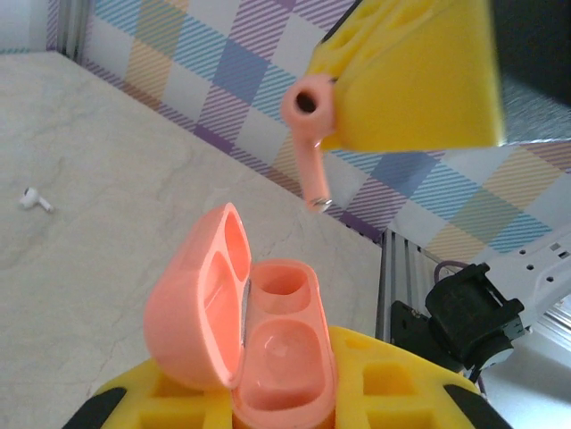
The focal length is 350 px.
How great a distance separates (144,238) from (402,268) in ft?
1.41

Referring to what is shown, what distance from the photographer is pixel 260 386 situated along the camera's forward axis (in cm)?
6.9

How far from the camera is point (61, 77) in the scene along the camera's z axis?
0.59m

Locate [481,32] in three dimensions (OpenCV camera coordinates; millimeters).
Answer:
(39, -35, 66)

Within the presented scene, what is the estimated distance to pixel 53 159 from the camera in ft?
1.42

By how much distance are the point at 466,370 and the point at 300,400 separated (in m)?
0.38

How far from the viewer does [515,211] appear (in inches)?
24.71

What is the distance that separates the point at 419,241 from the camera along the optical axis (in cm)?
70.1

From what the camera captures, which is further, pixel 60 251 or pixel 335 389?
pixel 60 251

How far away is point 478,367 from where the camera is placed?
13.67 inches

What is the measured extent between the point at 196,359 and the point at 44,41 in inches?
32.28

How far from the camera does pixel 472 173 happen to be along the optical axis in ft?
2.03

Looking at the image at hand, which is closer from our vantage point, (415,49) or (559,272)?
(415,49)

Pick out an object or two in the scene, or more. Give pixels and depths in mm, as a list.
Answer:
- pink earbud (310,134): 75 mm

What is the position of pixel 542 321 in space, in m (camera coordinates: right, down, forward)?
(0.532, 0.214, 0.703)

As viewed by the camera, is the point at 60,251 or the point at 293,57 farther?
the point at 293,57

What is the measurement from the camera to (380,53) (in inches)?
2.86

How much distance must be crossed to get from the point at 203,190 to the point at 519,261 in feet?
1.32
